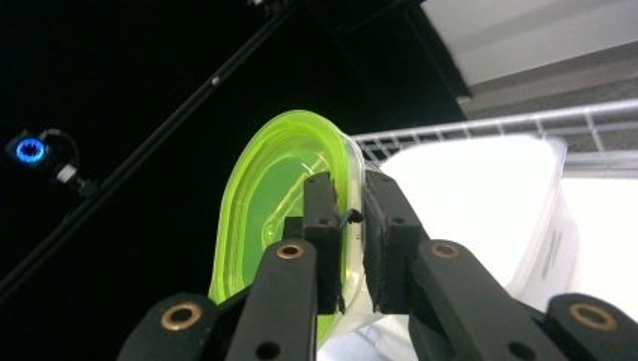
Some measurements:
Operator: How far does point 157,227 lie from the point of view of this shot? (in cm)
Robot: 104.9cm from the camera.
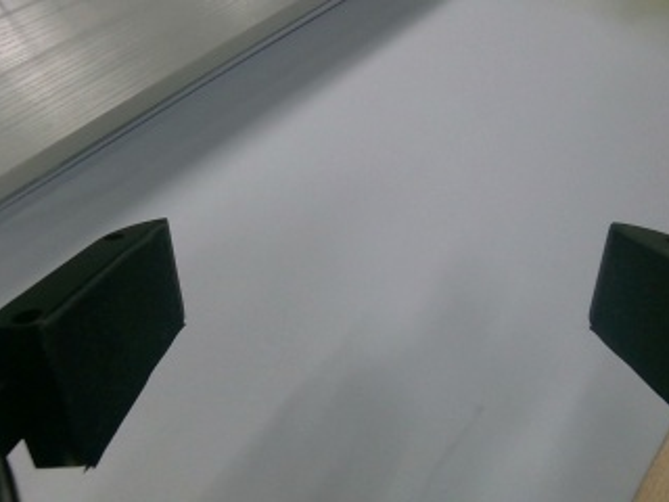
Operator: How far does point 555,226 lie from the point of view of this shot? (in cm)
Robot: 17.4cm from the camera.
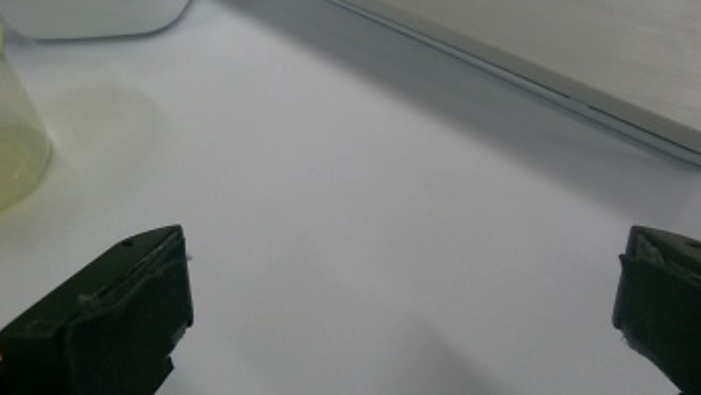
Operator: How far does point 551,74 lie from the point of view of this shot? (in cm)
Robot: 20.7cm from the camera.
